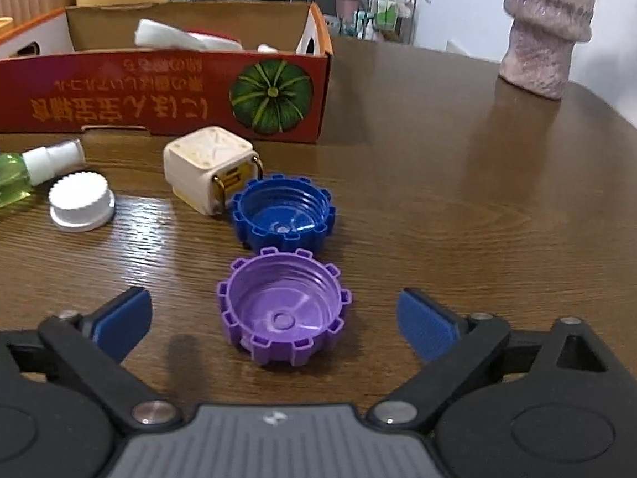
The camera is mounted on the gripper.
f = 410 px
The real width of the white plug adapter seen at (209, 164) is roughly 51 millimeters.
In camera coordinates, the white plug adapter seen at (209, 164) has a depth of 219 millimeters.
